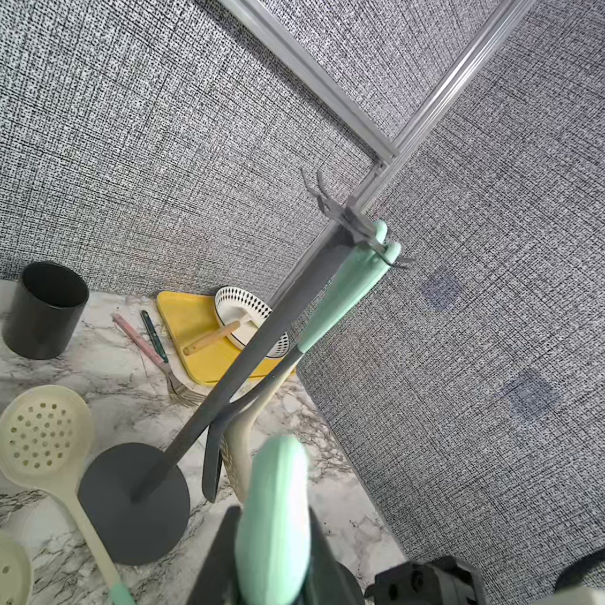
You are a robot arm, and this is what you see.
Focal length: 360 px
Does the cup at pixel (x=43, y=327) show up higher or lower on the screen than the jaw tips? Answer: In the photo, the cup at pixel (x=43, y=327) appears higher than the jaw tips.
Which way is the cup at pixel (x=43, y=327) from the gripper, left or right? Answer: From what I can see, left.
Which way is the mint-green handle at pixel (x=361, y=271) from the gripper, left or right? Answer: From what I can see, right.
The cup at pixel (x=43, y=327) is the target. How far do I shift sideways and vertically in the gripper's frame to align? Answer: You'd move 10.7 inches to the left and 4.8 inches down.
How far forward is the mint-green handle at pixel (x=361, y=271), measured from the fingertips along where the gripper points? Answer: 7.1 inches or so.
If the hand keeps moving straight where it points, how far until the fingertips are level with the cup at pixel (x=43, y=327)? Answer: Roughly 13.0 inches.
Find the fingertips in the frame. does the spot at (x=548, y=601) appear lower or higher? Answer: In the frame, the spot at (x=548, y=601) appears lower than the fingertips.
